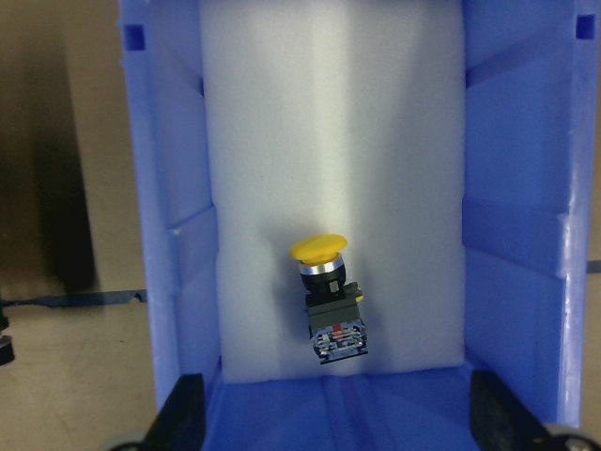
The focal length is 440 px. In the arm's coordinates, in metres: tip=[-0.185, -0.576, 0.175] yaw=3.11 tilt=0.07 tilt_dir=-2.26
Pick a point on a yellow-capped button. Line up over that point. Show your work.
Yellow-capped button: pixel (329, 296)
Spot straight below the gripper: (313, 307)
Error right in the image ≈ 0.010 m
Error up in the image ≈ 0.006 m
Image right, in the arm's axes = (cos(yaw), sin(yaw)) = (cos(3.11), sin(3.11)) = (-1.000, 0.032)
Image up, in the arm's axes = (-sin(yaw), cos(yaw)) = (-0.032, -1.000)
Move = error right * image right + error up * image up = 0.010 * (-1.000, 0.032) + 0.006 * (-0.032, -1.000) = (-0.010, -0.006) m
New position = tip + move = (-0.185, -0.576) + (-0.010, -0.006) = (-0.195, -0.582) m
Length of the move = sqrt((-0.010)^2 + (-0.006)^2) = 0.012 m
Lined up already (within 0.02 m)? 0.012 < 0.02, so yes
